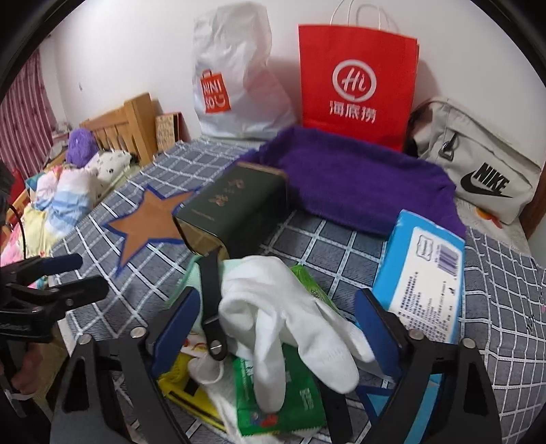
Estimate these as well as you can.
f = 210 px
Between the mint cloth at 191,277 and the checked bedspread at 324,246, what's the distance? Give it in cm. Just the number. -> 14.9
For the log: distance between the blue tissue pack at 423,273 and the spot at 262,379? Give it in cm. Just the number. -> 14.7
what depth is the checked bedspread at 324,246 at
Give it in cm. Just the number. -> 24.1
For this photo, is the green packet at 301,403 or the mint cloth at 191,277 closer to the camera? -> green packet
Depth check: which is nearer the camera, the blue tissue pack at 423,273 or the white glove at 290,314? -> white glove
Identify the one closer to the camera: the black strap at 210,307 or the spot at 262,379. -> spot at 262,379
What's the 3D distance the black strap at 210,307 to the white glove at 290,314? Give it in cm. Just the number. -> 7.5
